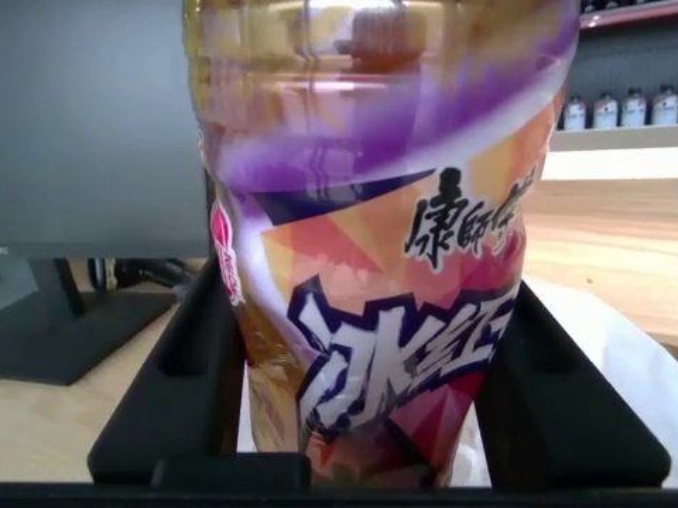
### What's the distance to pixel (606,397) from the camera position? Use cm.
7.6

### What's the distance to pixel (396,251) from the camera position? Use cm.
6.7

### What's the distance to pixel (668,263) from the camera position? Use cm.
39.7

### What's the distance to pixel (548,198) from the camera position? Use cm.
41.6

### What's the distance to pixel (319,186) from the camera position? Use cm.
6.2

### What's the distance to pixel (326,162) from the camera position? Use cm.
6.1

